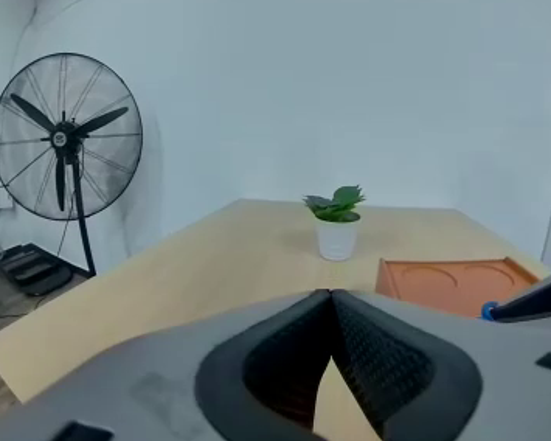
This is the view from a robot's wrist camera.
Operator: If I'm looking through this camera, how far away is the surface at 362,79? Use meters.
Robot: 0.783
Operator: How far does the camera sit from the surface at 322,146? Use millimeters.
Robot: 914
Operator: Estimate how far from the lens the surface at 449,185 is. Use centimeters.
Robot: 81.4
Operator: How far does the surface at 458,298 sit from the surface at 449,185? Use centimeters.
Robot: 80.4
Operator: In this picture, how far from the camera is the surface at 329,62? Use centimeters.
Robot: 79.5
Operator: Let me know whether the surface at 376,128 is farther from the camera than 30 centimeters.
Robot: yes
